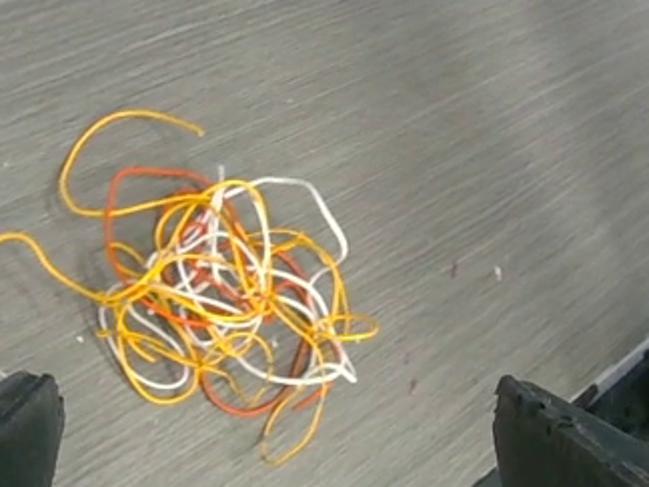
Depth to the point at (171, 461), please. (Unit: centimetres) 34 cm
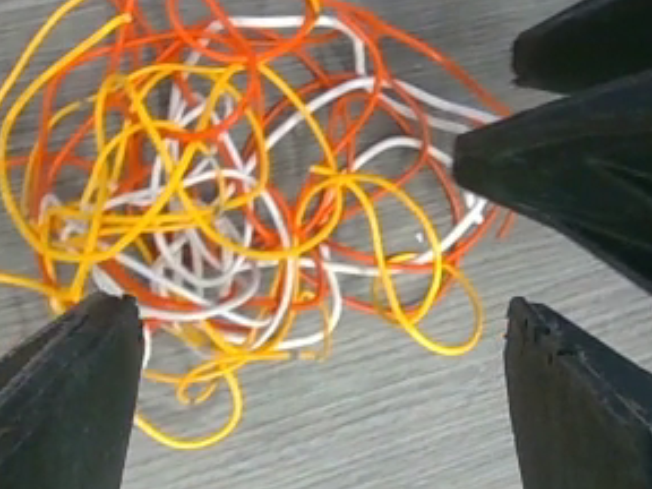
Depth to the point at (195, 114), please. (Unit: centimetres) 24 cm
